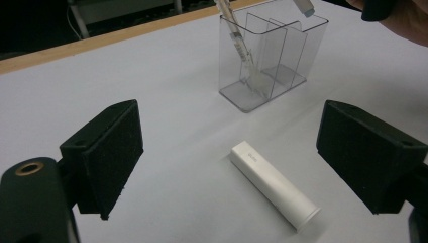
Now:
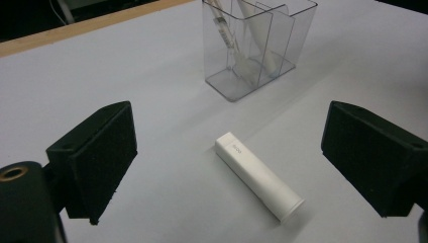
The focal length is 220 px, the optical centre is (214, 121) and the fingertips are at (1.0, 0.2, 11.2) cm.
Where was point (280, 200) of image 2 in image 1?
[296, 208]
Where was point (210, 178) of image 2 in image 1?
[225, 186]
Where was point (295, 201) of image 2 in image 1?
[311, 210]
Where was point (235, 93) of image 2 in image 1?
[249, 104]
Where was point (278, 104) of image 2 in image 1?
[290, 116]
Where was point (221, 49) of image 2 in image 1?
[235, 62]
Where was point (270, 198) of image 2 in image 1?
[285, 206]
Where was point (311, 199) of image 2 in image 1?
[327, 208]
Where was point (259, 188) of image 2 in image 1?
[275, 196]
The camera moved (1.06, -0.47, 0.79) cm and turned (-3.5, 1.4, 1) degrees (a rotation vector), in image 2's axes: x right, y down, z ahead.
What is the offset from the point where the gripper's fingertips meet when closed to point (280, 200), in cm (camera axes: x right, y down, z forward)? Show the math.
Match in image 1: (296, 208)
Lens distortion: small
Corrected for the turn = (296, 208) rotated by (3.5, -1.4, -1) degrees = (290, 191)
Disparity in x = 290 − 280 = 10 px
Pixels from centre = 290 − 214 = 76 px
Depth = (focal length × move right − pixels from centre × move ahead) ÷ disparity = (220 × 1.06 − 76 × 0.79) ÷ 10 = (233.2 − 60.04) ÷ 10 = 173.16 ÷ 10 = 17.3 cm
Right of the camera = (x − centre x) × depth ÷ focal length = (280 − 214) × 17.3 ÷ 220 = 5.2 cm
Down from the camera = (y − centre y) × depth ÷ focal length = (200 − 121) × 17.3 ÷ 220 = 6.2 cm
Offset = (right, down, depth) − fingertips = (5.2, 6.2, 17.3) − (1.0, 0.2, 11.2) = (4.2, 6.0, 6.1) cm
Between the fingers? no
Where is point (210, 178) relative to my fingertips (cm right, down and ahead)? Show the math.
Match in image 1: (225, 186)
Lens distortion: small, but the parallax is too slight for a reliable depth
Depth ≈ 20.5 cm
Right of the camera = (x − centre x) × depth ÷ focal length = (210 − 214) × 20.5 ÷ 220 = -0.4 cm
Down from the camera = (y − centre y) × depth ÷ focal length = (178 − 121) × 20.5 ÷ 220 = 5.3 cm
Offset = (right, down, depth) − fingertips = (-0.4, 5.3, 20.5) − (1.0, 0.2, 11.2) = (-1.4, 5.1, 9.3) cm
Between the fingers? no
